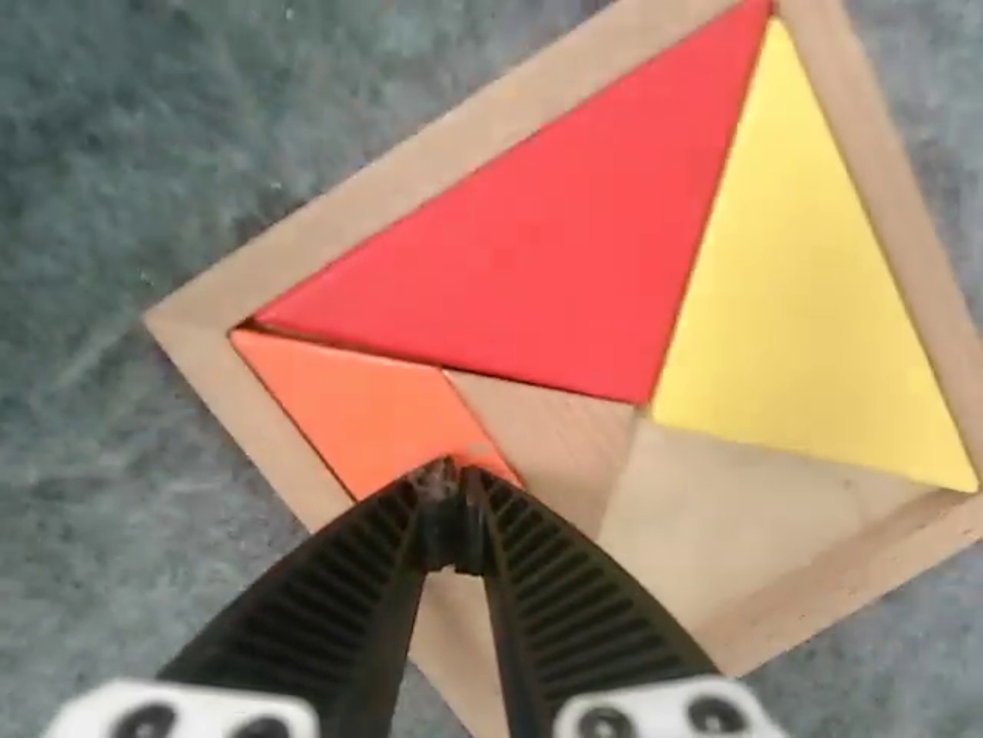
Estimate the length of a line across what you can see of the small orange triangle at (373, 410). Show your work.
Real size ≈ 2.4 cm
Edges: (319, 454), (429, 367)
Size in the image = √((429 − 319)² + (454 − 367)²) = 140 px
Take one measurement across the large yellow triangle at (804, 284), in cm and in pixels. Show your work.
Real size ≈ 3.9 cm
Edges: (673, 340), (880, 252)
Size in the image = √((880 − 673)² + (340 − 252)²) = 225 px
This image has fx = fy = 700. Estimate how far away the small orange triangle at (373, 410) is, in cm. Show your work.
Distance from the camera = focal length × real size / size in the image = 700 × 2.4 / 140 = 12.0 cm
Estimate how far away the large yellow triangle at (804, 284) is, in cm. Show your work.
Distance from the camera = focal length × real size / size in the image = 700 × 3.9 / 225 = 12.1 cm
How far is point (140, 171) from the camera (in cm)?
11.5
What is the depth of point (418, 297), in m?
0.114
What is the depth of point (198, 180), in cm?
11.6
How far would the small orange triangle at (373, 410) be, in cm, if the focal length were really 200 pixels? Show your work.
Distance from the camera = focal length × real size / size in the image = 200 × 2.4 / 140 = 3.4 cm
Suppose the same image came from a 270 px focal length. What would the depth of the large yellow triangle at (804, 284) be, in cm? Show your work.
Distance from the camera = focal length × real size / size in the image = 270 × 3.9 / 225 = 4.7 cm
